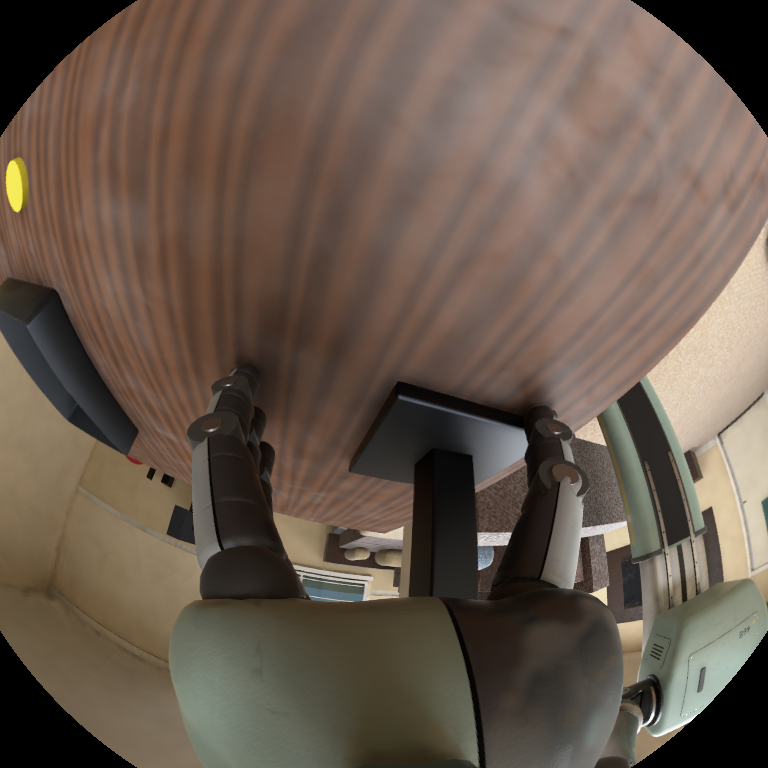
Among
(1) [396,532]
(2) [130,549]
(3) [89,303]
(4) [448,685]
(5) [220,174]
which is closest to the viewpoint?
(4) [448,685]

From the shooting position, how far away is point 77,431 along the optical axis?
1.860 m

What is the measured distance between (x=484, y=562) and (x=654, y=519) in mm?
973

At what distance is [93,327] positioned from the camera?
10.7cm

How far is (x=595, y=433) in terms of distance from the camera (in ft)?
5.290

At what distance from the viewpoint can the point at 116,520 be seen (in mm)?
1892

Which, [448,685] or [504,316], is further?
[504,316]

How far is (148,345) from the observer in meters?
0.118

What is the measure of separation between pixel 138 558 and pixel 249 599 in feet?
12.651

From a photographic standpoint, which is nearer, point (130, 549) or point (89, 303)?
point (89, 303)

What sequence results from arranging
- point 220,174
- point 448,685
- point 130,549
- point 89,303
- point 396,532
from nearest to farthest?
point 448,685, point 220,174, point 89,303, point 396,532, point 130,549

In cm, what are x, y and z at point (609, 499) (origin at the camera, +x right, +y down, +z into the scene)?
(82.0, 42.0, 70.0)

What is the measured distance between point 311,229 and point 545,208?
0.072 metres

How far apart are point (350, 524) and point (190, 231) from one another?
43.1 centimetres

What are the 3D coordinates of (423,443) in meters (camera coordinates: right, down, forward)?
(0.022, 0.033, 0.148)

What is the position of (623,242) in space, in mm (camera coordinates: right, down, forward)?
(83, -49, 60)

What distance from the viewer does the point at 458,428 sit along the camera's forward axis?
0.134 m

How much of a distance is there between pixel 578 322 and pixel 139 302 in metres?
0.201

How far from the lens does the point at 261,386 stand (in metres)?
0.137

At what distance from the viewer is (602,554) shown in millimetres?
821

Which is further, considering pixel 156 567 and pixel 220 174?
pixel 156 567

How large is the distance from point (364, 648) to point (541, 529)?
6.2 centimetres

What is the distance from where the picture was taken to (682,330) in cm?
7.8
